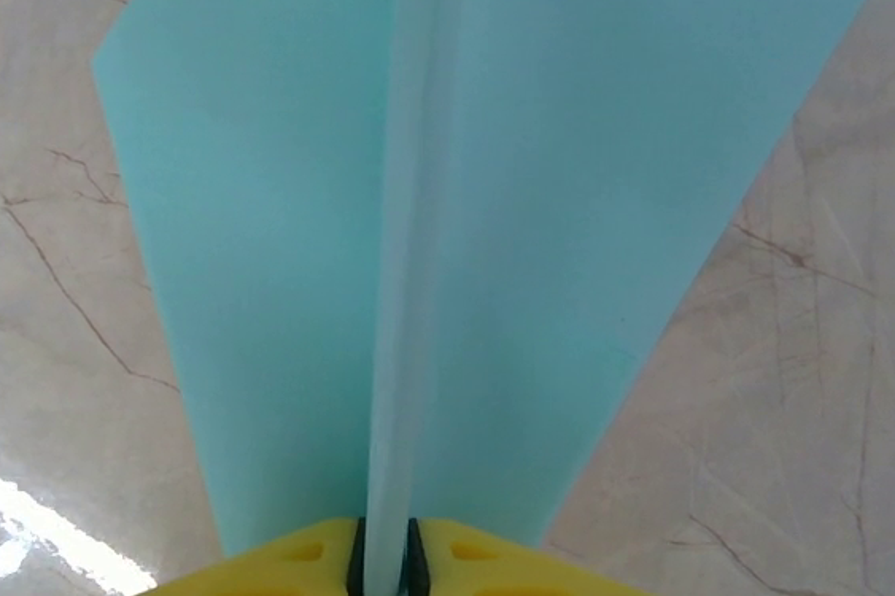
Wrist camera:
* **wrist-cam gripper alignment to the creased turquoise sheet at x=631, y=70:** right 3.7 cm, up 6.4 cm
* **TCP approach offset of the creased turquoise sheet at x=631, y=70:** 3.4 cm
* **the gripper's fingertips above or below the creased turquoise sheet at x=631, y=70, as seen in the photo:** below
